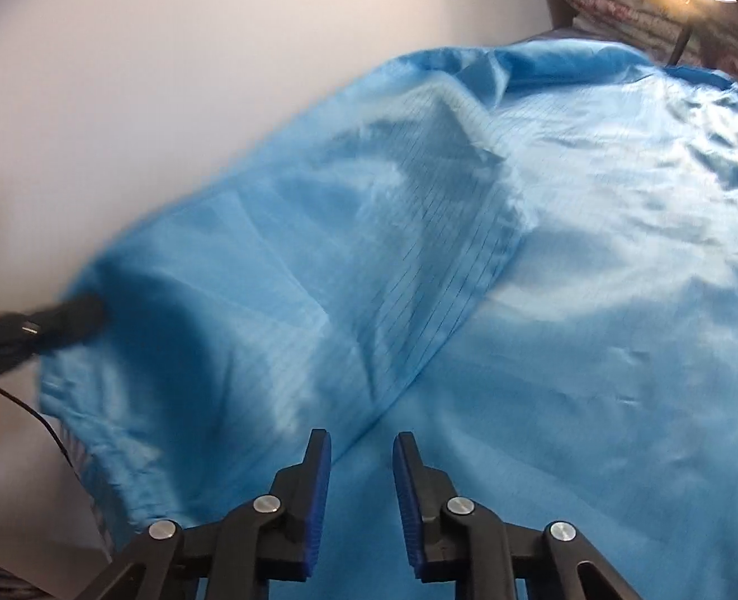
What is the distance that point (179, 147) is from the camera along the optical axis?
0.256m

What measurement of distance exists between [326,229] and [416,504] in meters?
0.132

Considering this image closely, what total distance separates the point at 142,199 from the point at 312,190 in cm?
18.4

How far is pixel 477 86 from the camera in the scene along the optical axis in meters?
0.258

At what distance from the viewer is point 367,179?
182 millimetres

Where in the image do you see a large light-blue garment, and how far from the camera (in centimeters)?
(577, 296), 11.8 centimeters

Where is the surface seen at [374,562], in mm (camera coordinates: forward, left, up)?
(83, -3, -80)

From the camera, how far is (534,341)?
0.114 meters

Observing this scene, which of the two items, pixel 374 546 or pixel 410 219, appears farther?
pixel 410 219

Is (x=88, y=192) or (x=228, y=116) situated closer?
(x=88, y=192)

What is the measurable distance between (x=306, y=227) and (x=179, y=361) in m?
0.089

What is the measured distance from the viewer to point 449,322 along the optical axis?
0.127 m

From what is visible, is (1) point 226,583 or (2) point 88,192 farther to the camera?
(2) point 88,192

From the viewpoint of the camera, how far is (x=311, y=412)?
0.115 m

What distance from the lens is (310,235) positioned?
16.5 centimetres

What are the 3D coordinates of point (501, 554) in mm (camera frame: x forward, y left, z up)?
(48, -26, -47)

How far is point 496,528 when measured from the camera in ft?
0.184

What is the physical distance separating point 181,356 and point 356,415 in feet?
0.264

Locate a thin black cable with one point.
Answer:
[37, 416]
